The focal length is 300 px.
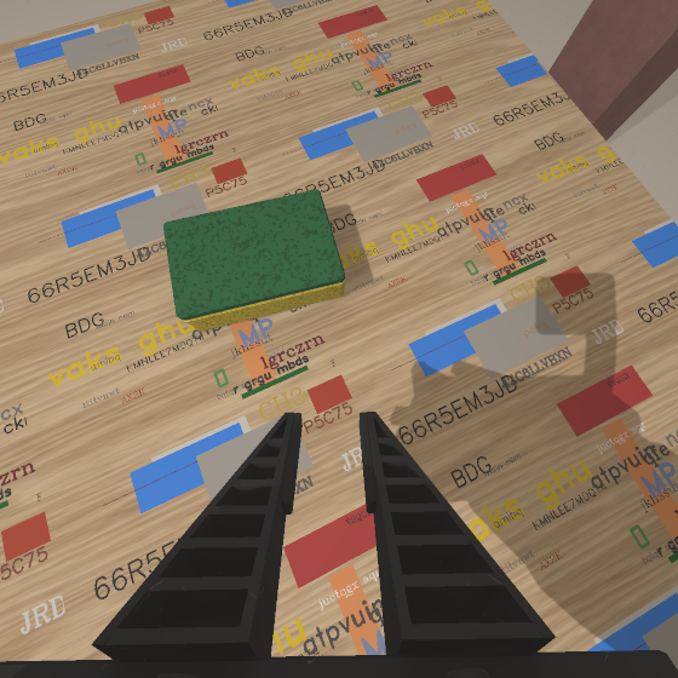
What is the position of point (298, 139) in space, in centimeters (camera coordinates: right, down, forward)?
(-3.1, -15.2, 22.9)

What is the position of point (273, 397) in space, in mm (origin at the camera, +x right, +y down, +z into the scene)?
(-40, 35, 180)

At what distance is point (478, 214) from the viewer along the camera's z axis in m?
0.214

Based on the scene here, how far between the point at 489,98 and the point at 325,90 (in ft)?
0.436

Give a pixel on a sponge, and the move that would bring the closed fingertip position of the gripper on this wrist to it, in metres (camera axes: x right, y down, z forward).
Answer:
(253,260), offset (-0.046, -0.069, 0.077)

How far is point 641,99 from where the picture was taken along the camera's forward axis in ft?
3.360

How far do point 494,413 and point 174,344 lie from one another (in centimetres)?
20.0

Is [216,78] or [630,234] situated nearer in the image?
[630,234]

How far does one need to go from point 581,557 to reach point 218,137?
1.171ft

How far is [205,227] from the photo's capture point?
176mm

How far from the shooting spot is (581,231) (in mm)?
212

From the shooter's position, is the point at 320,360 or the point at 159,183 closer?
the point at 320,360

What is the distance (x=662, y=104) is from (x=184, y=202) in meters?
2.150

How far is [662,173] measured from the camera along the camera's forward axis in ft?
4.099

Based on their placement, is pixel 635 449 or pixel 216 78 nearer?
pixel 635 449

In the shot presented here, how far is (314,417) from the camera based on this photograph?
17.8 cm

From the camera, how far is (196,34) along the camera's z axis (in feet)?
0.836

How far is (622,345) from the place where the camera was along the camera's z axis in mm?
192
